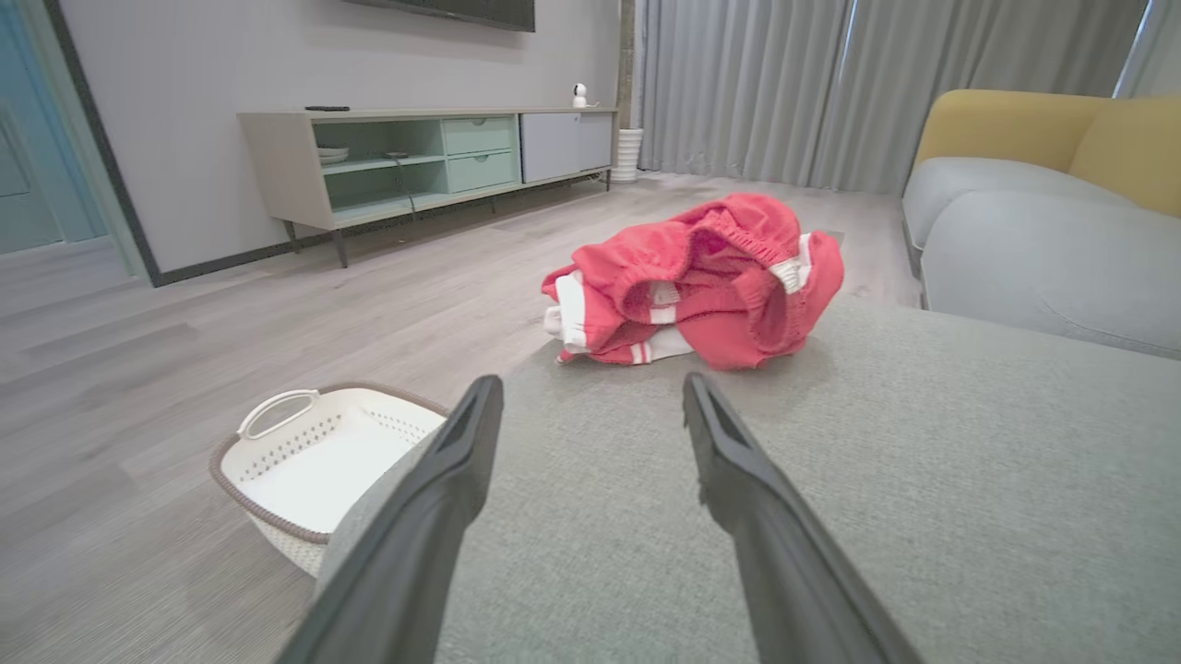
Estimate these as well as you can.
Prompt: what length is the garment
(in inches)
Response: 8.4 in

Prompt: ok so the garment and the TV cabinet, which one is further away from the camera in this shot
Response: The TV cabinet

